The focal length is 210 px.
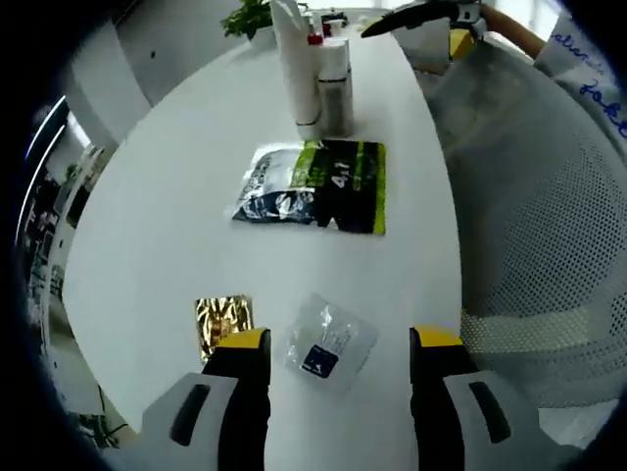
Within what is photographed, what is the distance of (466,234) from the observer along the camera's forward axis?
0.182 m

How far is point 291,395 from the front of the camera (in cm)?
12.9

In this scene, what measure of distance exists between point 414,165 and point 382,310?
0.519 feet

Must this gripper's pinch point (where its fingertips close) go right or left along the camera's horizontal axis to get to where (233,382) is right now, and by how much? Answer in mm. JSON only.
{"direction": "left", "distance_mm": 33}

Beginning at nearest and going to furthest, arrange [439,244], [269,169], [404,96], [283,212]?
[439,244] → [283,212] → [269,169] → [404,96]

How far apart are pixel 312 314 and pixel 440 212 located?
5.91 inches

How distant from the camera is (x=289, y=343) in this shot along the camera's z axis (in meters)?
0.147

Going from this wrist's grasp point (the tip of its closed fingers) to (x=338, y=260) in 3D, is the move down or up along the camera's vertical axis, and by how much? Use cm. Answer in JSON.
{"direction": "up", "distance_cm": 3.5}

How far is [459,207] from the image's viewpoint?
19.5 cm

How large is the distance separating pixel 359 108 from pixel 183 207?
0.931 ft

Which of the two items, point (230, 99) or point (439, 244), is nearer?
point (439, 244)

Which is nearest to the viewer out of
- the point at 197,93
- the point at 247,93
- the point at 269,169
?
the point at 269,169

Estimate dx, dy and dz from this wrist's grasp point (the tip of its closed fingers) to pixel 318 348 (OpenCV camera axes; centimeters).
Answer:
(-0.9, 3.1, 2.0)

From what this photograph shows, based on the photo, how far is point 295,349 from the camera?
0.475 ft

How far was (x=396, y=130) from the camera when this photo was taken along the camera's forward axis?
23.6 centimetres

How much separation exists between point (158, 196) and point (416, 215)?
36.3 cm

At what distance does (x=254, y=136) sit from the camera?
256 mm

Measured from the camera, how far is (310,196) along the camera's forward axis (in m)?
0.198

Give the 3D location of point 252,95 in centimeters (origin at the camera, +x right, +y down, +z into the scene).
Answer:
(-16.9, -30.5, 33.0)

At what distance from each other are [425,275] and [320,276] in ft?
0.286

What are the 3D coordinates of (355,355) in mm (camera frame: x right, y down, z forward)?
(16, 85, 140)

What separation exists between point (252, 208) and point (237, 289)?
0.273ft

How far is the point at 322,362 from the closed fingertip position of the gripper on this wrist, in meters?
0.044

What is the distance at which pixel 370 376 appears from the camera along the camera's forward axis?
0.132 metres

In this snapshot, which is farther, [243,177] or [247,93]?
[247,93]

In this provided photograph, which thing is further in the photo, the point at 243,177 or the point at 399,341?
the point at 243,177

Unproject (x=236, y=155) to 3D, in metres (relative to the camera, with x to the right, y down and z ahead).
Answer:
(-0.131, -0.117, 0.243)
